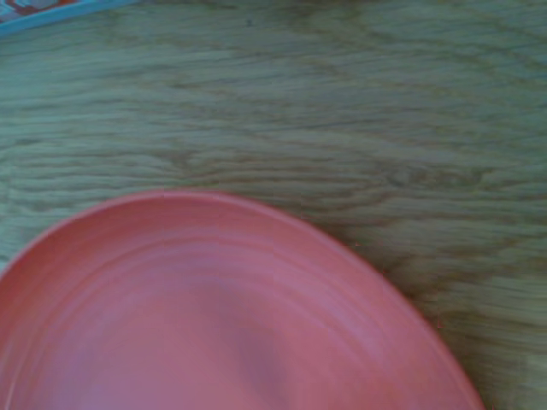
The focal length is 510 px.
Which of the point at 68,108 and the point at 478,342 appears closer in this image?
the point at 478,342

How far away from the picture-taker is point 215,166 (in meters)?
0.183

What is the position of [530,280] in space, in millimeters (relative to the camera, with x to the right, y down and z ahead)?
(70, 21, 146)

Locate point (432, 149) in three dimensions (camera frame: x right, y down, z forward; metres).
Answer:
(0.047, -0.018, 0.158)

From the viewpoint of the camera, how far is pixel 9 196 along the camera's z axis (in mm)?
215

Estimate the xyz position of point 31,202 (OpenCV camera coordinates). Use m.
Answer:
(-0.102, -0.002, 0.211)

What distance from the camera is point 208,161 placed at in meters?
0.184

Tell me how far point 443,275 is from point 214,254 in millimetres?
75

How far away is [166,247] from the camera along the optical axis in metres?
0.180

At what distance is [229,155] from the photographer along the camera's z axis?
0.181 metres

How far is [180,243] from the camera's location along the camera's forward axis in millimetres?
178

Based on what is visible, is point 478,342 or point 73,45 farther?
point 73,45

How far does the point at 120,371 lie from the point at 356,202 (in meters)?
0.107

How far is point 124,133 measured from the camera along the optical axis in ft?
0.647

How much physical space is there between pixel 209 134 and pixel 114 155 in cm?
4.2

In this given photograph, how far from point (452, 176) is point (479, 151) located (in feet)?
0.034

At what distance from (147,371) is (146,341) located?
0.035 feet

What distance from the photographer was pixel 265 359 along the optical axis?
0.171 m

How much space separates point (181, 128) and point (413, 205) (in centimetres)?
8.8

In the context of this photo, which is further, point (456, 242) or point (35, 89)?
point (35, 89)

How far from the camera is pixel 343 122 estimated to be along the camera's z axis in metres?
0.168
